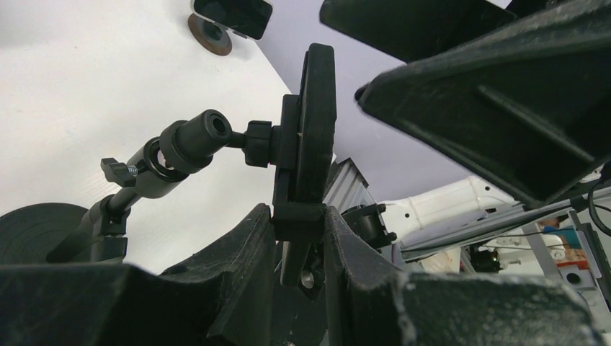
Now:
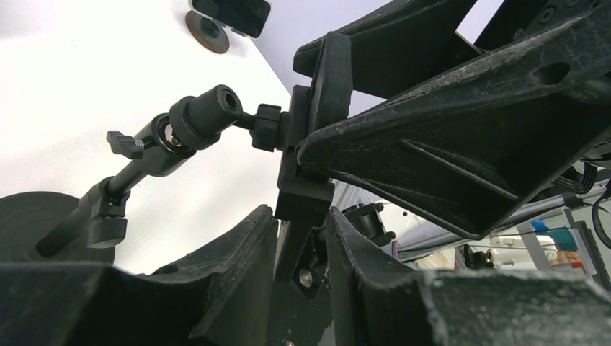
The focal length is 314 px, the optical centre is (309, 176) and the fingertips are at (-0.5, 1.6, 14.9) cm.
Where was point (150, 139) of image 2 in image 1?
[143, 164]
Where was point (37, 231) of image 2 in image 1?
[46, 242]
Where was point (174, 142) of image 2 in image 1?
[166, 165]
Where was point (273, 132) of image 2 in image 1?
[265, 150]
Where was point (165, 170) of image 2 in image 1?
[159, 192]
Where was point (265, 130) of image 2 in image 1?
[257, 149]
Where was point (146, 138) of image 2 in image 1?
[139, 162]
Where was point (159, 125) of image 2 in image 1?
[151, 150]
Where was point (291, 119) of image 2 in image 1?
[282, 134]
